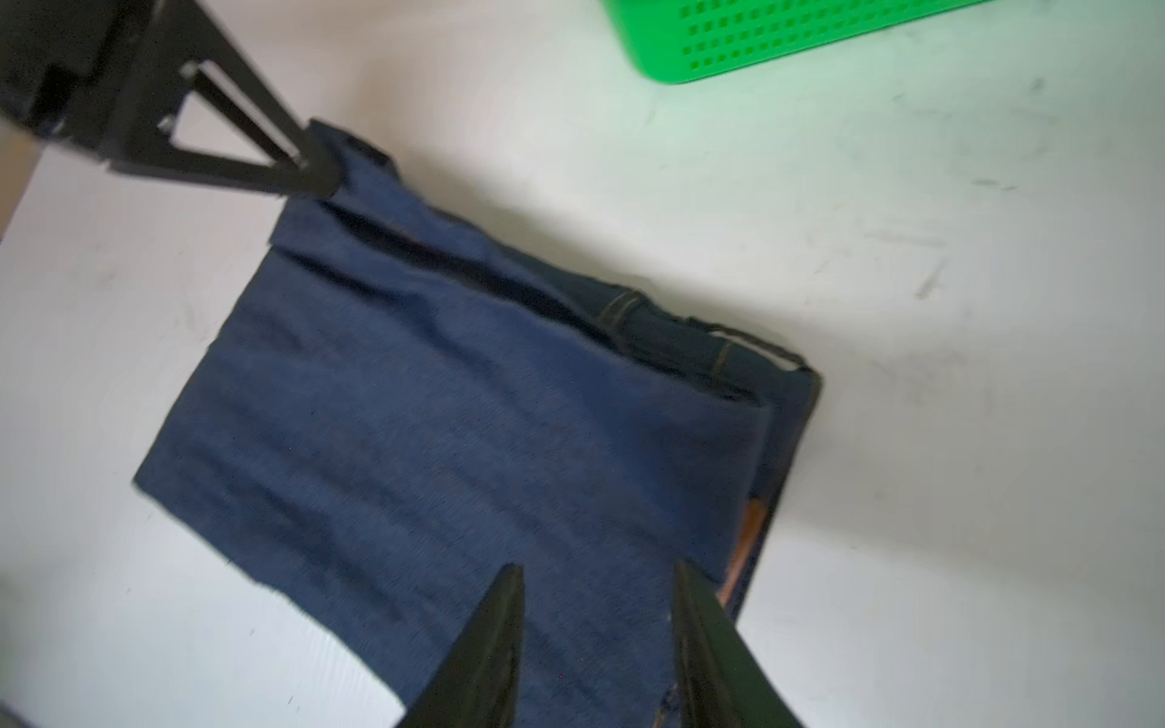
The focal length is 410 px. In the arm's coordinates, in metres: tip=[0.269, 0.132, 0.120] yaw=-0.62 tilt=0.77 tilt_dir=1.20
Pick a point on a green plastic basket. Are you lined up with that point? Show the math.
Green plastic basket: pixel (689, 39)
Spot straight below the gripper: (642, 532)
Offset right in the picture ≈ 0.037 m
Offset up in the picture ≈ 0.223 m
Picture right, in the arm's axes = (cos(yaw), sin(yaw)) = (cos(-0.62), sin(-0.62)) = (0.814, -0.581)
Picture up, in the arm's axes = (-sin(yaw), cos(yaw)) = (0.581, 0.814)
Move = offset right * picture right + offset up * picture up = 0.037 * (0.814, -0.581) + 0.223 * (0.581, 0.814) = (0.160, 0.160) m
Goal = tip + move = (0.269, 0.132) + (0.160, 0.160) = (0.429, 0.292) m
Length of the move = sqrt(0.160^2 + 0.160^2) = 0.226 m
Lined up (within 0.02 m)? 0.226 >= 0.02, so no
